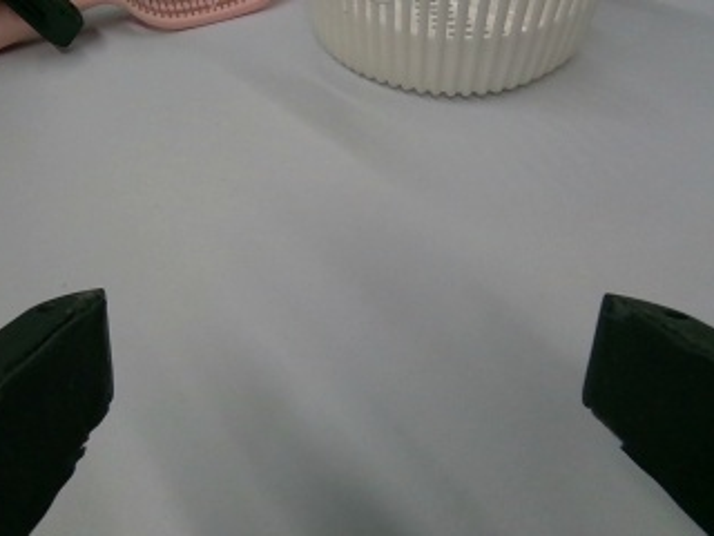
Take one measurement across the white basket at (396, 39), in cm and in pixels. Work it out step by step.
Real size ≈ 12.1 cm
Opposite edges: (326, 48), (576, 48)
Size in the image = 576 − 326 = 250 px
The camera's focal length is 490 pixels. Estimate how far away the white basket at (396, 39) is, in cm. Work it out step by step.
Distance from the camera = focal length × real size / size in the image = 490 × 12.1 / 250 = 23.7 cm
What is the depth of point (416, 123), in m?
0.224
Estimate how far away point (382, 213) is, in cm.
19.4
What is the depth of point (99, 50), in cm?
31.2
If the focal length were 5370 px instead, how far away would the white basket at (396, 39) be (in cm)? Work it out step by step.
Distance from the camera = focal length × real size / size in the image = 5370 × 12.1 / 250 = 259.9 cm
